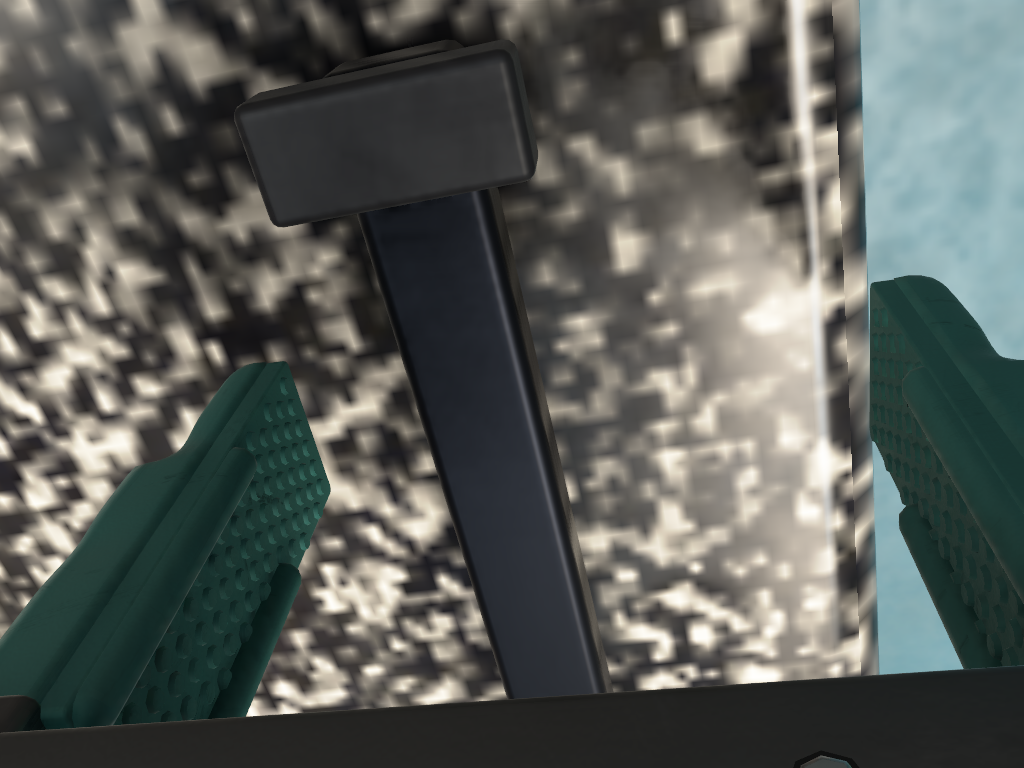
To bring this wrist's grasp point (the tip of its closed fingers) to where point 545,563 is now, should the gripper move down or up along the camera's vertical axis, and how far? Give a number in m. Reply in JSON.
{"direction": "down", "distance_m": 0.036}

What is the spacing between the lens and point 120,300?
185mm

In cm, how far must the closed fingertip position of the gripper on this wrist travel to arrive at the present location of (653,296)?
3.3

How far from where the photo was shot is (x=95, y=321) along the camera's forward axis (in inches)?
7.39

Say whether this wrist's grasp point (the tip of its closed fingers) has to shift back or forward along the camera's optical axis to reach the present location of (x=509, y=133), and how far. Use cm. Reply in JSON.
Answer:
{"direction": "back", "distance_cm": 1.8}

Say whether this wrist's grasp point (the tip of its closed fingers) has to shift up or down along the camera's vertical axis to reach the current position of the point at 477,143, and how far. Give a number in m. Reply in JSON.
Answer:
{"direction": "up", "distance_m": 0.038}

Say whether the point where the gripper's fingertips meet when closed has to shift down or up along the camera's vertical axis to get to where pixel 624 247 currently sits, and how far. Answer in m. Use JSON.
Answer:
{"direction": "up", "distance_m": 0.028}

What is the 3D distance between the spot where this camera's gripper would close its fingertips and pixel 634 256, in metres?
0.034

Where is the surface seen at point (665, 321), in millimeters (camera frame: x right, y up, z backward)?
(30, 12, -177)

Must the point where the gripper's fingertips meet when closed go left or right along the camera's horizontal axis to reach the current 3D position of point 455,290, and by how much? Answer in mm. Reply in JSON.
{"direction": "left", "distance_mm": 21}

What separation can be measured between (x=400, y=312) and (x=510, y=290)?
0.067 ft

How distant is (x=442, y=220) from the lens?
0.508ft

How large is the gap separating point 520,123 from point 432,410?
0.062 meters

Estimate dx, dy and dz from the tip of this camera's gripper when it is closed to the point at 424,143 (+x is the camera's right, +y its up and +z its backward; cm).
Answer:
(-2.4, 3.8, 1.7)

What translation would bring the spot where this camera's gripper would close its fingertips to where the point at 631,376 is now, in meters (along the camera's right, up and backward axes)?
(0.014, 0.003, -0.031)

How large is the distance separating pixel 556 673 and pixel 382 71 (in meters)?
0.137

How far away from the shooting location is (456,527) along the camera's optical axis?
0.189 m

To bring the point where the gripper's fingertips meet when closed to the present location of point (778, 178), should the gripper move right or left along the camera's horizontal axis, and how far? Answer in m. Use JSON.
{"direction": "right", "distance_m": 0.037}

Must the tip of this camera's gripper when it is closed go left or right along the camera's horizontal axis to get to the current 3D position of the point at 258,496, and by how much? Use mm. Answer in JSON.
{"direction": "left", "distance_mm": 49}

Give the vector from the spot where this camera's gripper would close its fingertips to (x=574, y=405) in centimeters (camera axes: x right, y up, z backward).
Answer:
(0.2, -0.3, -3.5)
